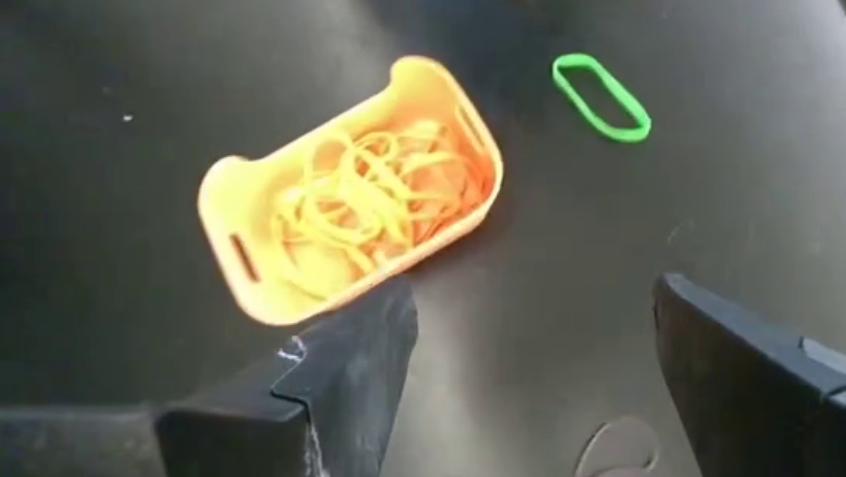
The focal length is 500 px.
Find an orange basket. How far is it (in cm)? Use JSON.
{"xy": [359, 194], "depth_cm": 31.3}
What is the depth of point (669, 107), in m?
0.34
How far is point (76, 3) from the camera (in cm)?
38.3
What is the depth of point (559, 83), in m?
0.35
